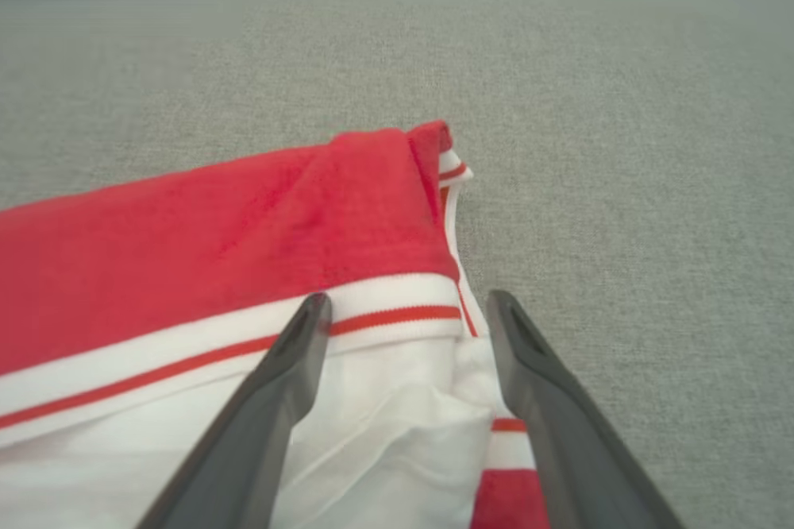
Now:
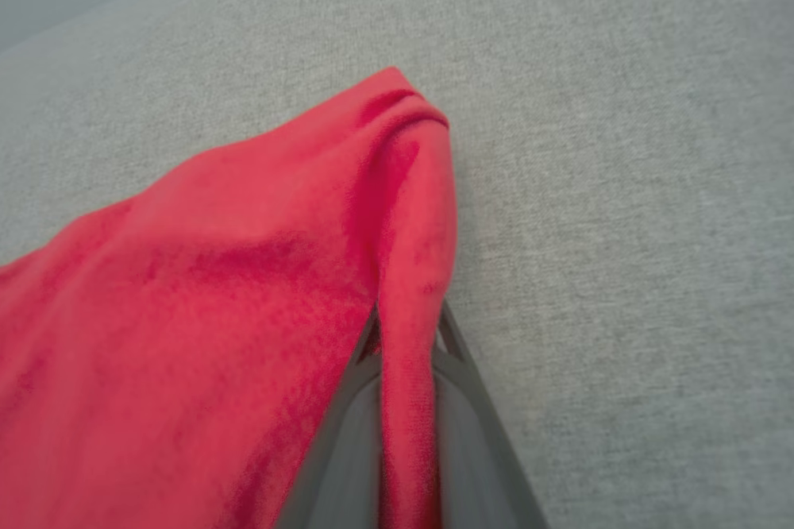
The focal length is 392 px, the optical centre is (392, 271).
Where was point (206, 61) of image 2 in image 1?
[210, 75]
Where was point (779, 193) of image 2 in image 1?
[661, 283]
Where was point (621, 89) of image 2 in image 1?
[557, 185]
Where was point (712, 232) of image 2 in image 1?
[612, 303]
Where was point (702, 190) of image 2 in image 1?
[607, 270]
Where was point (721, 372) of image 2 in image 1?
[610, 411]
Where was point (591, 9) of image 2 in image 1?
[542, 123]
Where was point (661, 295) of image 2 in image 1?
[570, 344]
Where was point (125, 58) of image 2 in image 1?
[126, 50]
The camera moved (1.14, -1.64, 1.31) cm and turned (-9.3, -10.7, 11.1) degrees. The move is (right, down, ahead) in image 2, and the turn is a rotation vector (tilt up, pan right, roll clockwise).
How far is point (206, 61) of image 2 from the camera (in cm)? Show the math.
Same point in image 1: (210, 75)
Lens distortion: small
With the camera's turn undone = (210, 75) rotated by (9.3, 10.7, -11.1) degrees = (241, 42)
Disparity in x = 241 - 206 = 35 px
Pixels from centre = 241 - 392 = -151 px
Depth = (focal length · move right - pixels from centre · move ahead) / disparity = (392 · 1.14 - (-151) · 1.31) / 35 = (446.88 - (-197.81)) / 35 = 644.69 / 35 = 18.4 cm
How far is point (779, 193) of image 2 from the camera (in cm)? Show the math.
Same point in image 1: (661, 283)
Lens distortion: too large to triangulate
Depth by eye ≈ 10.6 cm
